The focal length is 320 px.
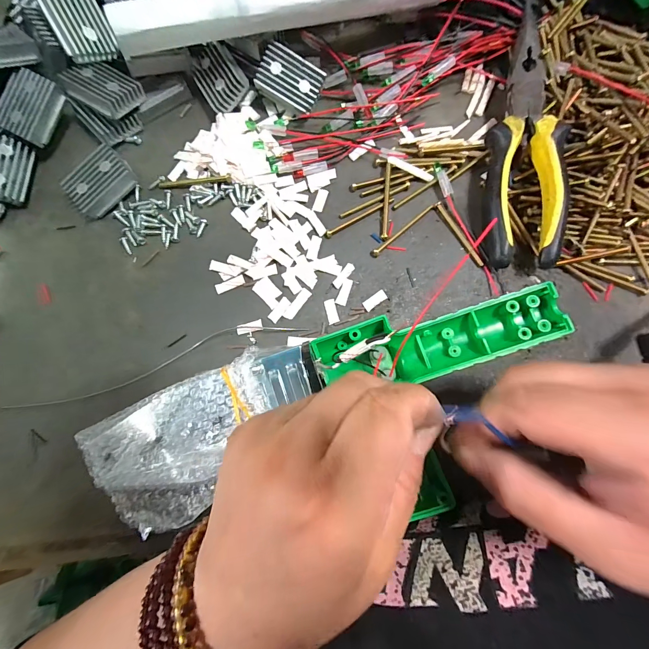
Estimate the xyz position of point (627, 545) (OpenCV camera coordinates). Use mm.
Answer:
(100, 73, 105)

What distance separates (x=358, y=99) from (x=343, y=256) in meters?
0.120

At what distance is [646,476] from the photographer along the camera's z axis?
9.6 cm

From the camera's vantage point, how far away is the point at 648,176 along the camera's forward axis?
0.745ft

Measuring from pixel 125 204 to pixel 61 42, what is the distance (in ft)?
0.358

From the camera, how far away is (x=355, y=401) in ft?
0.405

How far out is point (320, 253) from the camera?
23.1 centimetres

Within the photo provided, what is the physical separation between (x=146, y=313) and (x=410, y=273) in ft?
0.635

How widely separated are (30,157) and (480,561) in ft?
1.311

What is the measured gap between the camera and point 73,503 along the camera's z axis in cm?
21.9

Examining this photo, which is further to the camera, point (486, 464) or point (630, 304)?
point (630, 304)

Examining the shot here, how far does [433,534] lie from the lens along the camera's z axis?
6.96 inches

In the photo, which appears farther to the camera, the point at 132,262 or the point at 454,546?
the point at 132,262

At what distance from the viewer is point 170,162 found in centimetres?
24.6

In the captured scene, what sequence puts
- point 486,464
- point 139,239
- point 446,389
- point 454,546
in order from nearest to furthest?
point 486,464
point 454,546
point 446,389
point 139,239

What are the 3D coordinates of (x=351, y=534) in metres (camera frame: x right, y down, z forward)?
(0.008, 0.062, 0.093)

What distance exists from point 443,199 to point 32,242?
12.28 inches

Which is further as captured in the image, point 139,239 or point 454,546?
point 139,239

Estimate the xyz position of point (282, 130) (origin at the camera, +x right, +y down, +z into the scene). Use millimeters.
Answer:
(-32, -150, 245)

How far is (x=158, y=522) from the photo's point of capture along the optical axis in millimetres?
197

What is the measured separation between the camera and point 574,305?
0.218 meters

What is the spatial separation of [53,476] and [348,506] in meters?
0.232

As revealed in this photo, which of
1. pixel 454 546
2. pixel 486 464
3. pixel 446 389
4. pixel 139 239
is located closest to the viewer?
pixel 486 464
